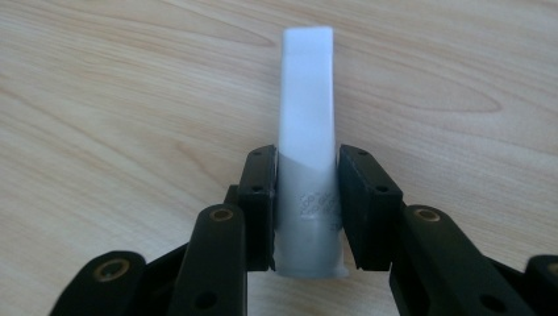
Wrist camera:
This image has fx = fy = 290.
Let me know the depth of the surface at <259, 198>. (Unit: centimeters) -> Maybe 7.4 cm.
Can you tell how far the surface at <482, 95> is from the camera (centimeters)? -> Close to 11.7 cm.
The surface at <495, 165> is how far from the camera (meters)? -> 0.113 m or so.
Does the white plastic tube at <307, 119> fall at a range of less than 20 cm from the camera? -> yes
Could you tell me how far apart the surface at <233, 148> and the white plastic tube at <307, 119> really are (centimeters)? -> approx 4.1 cm
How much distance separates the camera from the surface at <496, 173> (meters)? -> Approximately 0.112 m.
